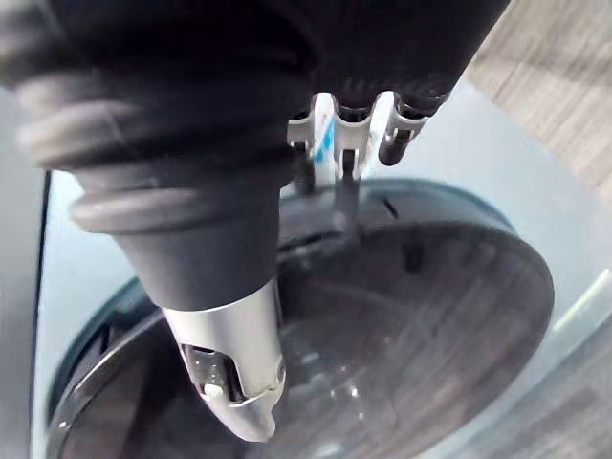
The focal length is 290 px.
> What is the distance between the camera and the spot at pixel 526,117?
55.6 cm.
> Checking: how far is the spot at pixel 288,285 from my camera right now?
15.9 cm.
> Out of the spot at pixel 320,42 and the spot at pixel 158,382, which one is the farther away?
The spot at pixel 158,382.
